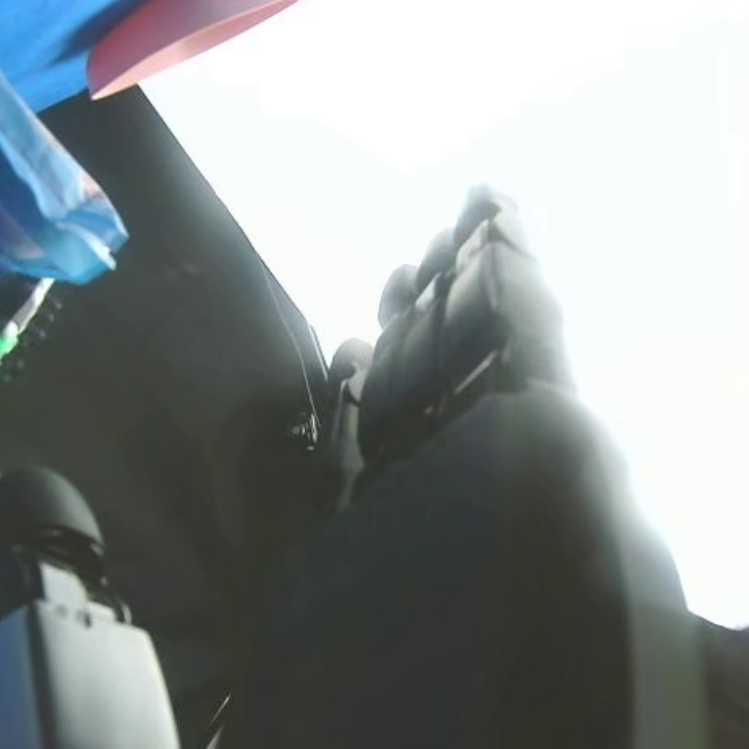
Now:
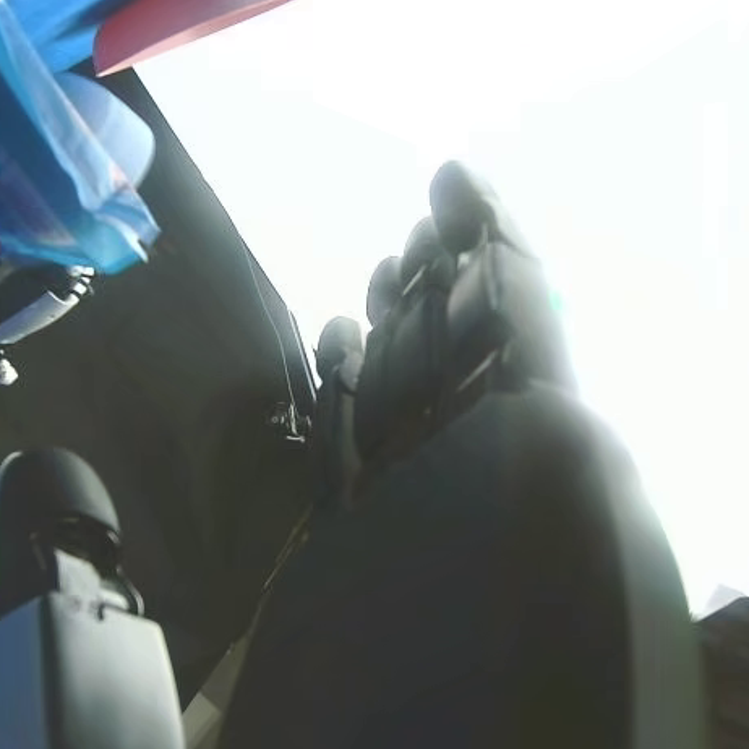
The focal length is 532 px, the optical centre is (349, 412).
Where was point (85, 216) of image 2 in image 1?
[48, 225]
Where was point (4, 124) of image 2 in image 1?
out of view
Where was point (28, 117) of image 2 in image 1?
out of view
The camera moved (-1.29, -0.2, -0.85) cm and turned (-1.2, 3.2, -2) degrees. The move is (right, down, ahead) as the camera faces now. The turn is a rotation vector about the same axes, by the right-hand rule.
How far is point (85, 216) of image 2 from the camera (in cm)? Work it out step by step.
Same point in image 1: (48, 225)
Lens distortion: small
Without the rotation = (48, 225) rotated by (1.2, -3.2, 2) degrees = (12, 194)
Disparity in x = 12 - 85 = -73 px
Pixels from centre = 12 - 349 = -337 px
Depth = (focal length · move right - pixels from centre · move ahead) / disparity = (532 · (-1.29) - (-337) · (-0.85)) / (-73) = (-686.28 - 286.45) / (-73) = -972.73 / (-73) = 13.3 cm
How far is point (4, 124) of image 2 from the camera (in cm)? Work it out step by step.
Same point in image 1: out of view, so can't triangulate
Estimated depth ≈ 12.3 cm
